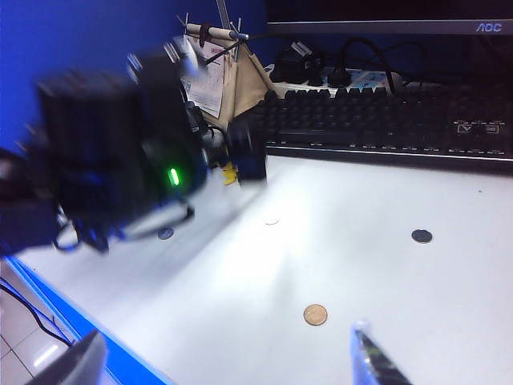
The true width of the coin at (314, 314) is 2.1 centimeters.
